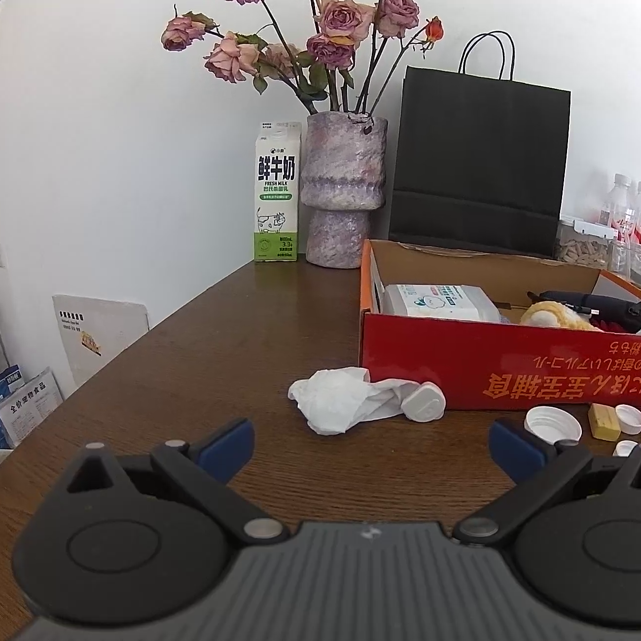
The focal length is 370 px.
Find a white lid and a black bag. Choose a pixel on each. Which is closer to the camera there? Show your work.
White lid: at (423, 403), depth ≈ 23.7 cm
Black bag: at (481, 158), depth ≈ 48.3 cm
Depths: 23.7 < 48.3
Answer: white lid
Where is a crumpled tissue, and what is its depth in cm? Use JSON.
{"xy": [334, 401], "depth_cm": 21.8}
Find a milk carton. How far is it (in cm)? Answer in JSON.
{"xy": [275, 192], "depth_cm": 54.7}
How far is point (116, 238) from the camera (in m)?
0.72
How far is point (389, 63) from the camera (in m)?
0.52
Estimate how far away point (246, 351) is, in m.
0.32
